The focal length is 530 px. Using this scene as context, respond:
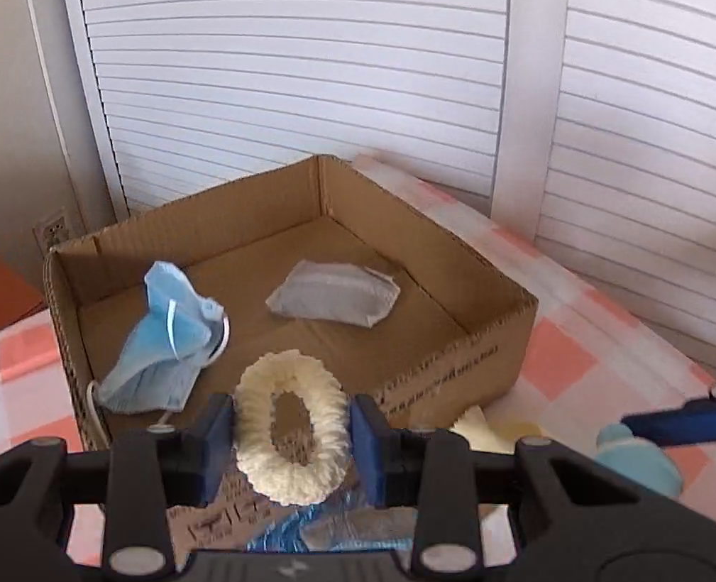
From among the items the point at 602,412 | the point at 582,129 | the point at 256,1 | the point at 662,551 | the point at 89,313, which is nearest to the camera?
the point at 662,551

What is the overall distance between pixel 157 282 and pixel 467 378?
18.1cm

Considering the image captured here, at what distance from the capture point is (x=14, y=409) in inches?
12.44

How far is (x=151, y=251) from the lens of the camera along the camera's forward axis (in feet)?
1.304

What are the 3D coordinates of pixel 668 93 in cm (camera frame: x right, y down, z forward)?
(25.8, -15.6, 35.6)

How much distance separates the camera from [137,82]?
738 millimetres

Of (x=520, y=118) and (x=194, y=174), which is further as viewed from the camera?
(x=194, y=174)

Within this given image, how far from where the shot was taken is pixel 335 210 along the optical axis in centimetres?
46.8

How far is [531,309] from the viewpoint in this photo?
0.945 ft

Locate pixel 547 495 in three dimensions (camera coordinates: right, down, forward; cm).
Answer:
(3.0, 3.2, 7.5)

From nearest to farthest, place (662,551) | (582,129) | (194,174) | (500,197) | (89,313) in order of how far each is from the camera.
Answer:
(662,551) → (89,313) → (582,129) → (500,197) → (194,174)

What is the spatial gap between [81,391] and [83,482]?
20.0cm

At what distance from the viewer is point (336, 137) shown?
2.005 ft

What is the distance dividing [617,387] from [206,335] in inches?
11.05

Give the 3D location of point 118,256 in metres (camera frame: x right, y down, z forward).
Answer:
(-0.186, -0.026, 0.382)

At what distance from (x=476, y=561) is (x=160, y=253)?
38.9 cm

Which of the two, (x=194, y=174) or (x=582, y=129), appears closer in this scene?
(x=582, y=129)

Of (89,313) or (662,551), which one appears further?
(89,313)

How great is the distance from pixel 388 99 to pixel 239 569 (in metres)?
0.546

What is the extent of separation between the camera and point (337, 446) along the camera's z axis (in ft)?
0.451

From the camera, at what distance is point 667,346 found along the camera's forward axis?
14.25 inches

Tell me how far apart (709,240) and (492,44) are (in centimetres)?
27.0

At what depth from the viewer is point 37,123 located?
2.561ft
